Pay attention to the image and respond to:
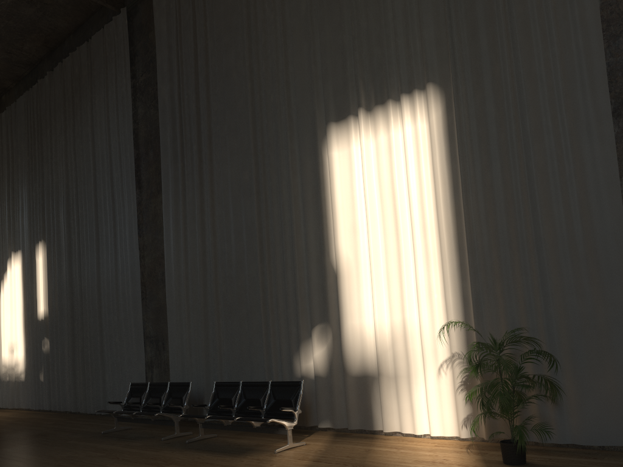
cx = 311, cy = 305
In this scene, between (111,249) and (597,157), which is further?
(111,249)

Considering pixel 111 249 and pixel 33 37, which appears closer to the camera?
pixel 111 249

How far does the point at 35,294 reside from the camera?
14.1 m

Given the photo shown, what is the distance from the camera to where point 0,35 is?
1312 centimetres

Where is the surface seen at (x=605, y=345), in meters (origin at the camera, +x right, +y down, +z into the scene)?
(2.97, 0.40, 5.41)

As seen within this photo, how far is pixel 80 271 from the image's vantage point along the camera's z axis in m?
12.5

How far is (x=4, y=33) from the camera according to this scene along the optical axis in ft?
42.8

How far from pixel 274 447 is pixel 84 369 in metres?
7.22

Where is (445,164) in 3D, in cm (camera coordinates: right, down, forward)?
(164, -174, 656)

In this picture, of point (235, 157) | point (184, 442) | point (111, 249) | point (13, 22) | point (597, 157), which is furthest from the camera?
point (13, 22)

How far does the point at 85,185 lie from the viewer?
12.4m

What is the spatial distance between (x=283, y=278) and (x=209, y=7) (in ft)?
17.1

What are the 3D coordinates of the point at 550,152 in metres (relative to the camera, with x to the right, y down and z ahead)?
(2.56, -1.65, 5.74)

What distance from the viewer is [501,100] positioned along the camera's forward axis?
608 cm

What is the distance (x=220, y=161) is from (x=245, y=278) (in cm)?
217

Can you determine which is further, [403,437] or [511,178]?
[403,437]

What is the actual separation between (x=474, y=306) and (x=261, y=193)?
410 cm

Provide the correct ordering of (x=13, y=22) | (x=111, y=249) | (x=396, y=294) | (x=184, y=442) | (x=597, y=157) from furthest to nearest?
(x=13, y=22) → (x=111, y=249) → (x=184, y=442) → (x=396, y=294) → (x=597, y=157)

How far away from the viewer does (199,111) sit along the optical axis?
9.72 metres

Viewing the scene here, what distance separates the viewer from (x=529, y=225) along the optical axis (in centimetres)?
584

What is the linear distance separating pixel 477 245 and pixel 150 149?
24.5ft

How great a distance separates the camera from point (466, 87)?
638cm

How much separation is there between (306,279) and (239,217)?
1.80 meters
